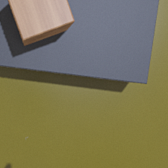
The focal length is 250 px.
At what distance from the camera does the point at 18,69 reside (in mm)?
313

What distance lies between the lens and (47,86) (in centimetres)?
32.2

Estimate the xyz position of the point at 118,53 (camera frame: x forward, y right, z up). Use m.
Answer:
(0.287, 0.035, 0.033)

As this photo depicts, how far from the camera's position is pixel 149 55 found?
0.29 m

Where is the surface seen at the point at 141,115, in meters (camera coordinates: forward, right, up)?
(0.348, 0.070, -0.040)

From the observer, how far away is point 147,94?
0.35 m

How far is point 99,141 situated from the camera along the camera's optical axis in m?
0.34

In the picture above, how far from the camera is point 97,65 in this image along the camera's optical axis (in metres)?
0.28

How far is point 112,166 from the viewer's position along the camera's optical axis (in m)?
0.34

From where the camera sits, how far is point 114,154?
343 mm

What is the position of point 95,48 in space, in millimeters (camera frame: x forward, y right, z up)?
(282, 11, 38)

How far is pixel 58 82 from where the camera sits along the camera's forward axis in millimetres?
324
